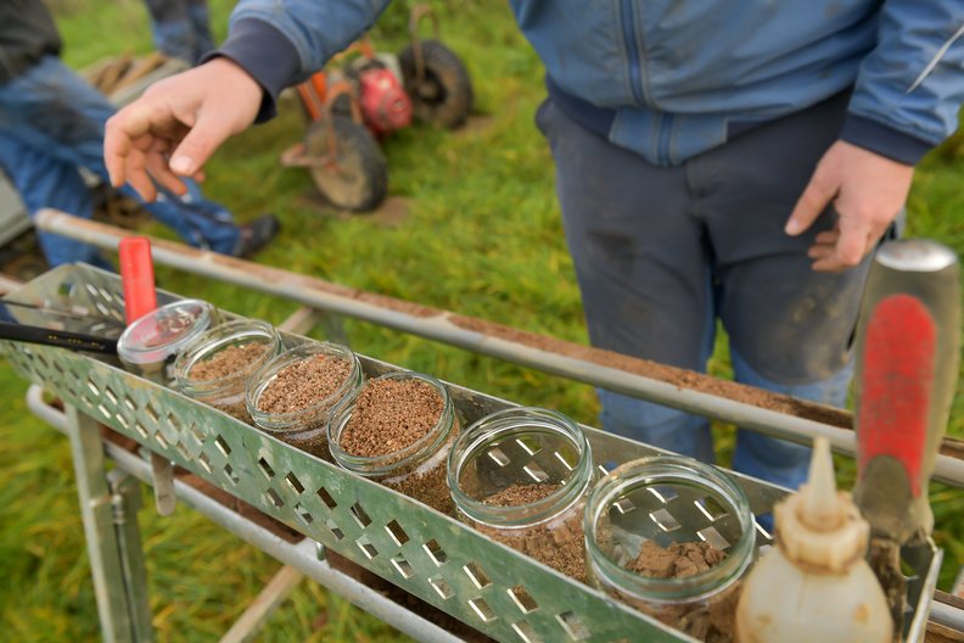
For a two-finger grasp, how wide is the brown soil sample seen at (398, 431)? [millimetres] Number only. 78
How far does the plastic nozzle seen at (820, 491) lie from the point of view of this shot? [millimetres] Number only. 503
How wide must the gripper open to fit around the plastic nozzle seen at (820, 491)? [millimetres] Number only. 18
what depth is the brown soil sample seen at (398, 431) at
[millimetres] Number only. 740
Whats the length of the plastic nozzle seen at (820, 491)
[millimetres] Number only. 47
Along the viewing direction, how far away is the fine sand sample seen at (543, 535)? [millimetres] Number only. 673
